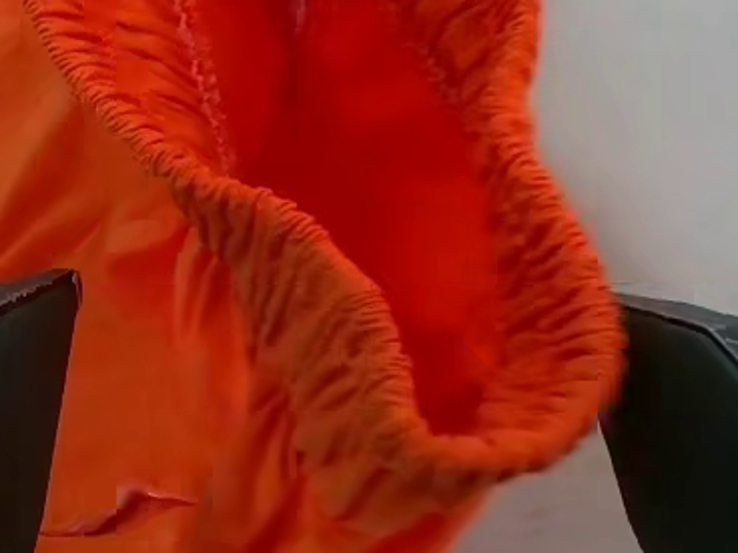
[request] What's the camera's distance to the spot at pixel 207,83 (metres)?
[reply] From the viewpoint of this photo, the spot at pixel 207,83 is 0.119 metres away.
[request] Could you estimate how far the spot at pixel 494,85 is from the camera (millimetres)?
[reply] The spot at pixel 494,85 appears at a camera distance of 98 millimetres.
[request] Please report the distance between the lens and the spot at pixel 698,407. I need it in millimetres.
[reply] The estimated depth of the spot at pixel 698,407 from the camera is 79 millimetres.
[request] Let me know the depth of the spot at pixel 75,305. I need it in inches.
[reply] From where the picture was taken, the spot at pixel 75,305 is about 3.9 inches away.
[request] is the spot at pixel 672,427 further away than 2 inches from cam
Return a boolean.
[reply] True
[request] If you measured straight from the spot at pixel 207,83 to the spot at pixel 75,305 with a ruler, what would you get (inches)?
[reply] The spot at pixel 75,305 lies at a distance from the spot at pixel 207,83 of about 1.6 inches.
